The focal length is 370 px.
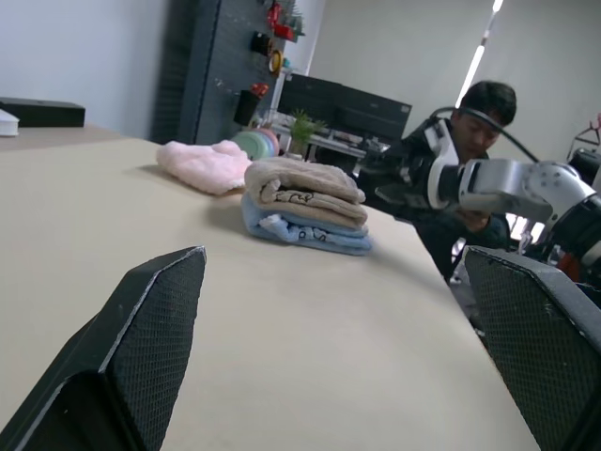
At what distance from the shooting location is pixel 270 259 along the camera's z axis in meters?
0.380

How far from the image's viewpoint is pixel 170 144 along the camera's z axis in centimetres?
55.2

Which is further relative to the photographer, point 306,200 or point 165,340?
point 306,200

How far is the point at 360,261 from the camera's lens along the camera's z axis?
446 mm

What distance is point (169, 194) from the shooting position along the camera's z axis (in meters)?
0.479

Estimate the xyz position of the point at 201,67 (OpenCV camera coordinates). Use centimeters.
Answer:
(-28.5, -46.0, 105.1)

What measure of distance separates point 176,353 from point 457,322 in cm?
33.7

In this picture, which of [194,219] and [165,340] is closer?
[165,340]

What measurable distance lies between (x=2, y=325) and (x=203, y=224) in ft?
0.776

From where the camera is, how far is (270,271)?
1.155ft

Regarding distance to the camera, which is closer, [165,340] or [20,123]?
[165,340]

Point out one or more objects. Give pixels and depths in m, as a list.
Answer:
- person [492,96]: 1.090 m
- towel [305,188]: 0.441 m

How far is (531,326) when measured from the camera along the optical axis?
72 mm

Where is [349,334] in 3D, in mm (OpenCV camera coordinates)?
(38, 82, 284)

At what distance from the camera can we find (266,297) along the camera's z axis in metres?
0.300

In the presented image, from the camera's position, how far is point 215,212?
467 millimetres

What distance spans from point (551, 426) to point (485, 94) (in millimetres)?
1232
